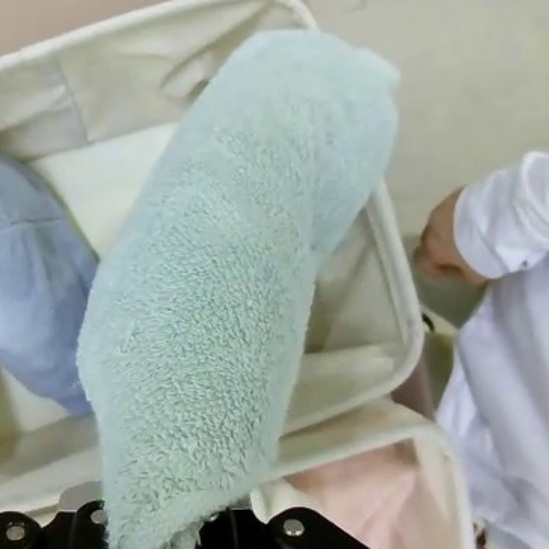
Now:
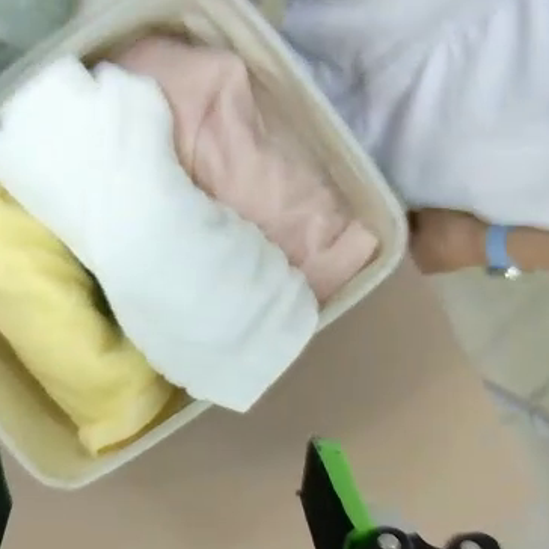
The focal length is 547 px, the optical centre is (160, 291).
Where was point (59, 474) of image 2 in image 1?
out of view
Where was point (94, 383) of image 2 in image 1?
out of view
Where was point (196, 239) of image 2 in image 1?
out of view
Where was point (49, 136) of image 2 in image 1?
out of view
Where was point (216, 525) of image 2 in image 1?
out of view
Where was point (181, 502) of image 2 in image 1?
out of view
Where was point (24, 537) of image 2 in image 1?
out of view
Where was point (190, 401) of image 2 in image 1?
out of view
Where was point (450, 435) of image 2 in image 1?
out of view
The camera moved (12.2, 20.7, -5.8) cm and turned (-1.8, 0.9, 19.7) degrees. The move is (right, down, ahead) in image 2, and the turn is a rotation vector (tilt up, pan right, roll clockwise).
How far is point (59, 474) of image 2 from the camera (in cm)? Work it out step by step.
In image 1: out of view, so can't triangulate
Depth by eye ≈ 33.9 cm
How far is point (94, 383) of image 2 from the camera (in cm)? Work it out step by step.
In image 1: out of view, so can't triangulate
Depth by eye ≈ 36.5 cm
